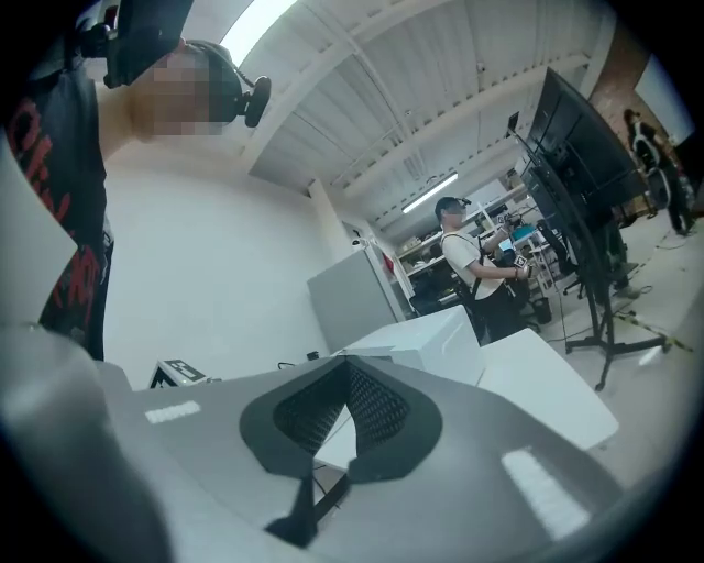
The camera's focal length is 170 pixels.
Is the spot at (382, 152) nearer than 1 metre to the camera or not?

no

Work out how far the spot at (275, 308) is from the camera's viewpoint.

1045 millimetres

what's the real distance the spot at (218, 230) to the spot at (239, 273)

352 millimetres

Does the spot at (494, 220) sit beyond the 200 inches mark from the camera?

no

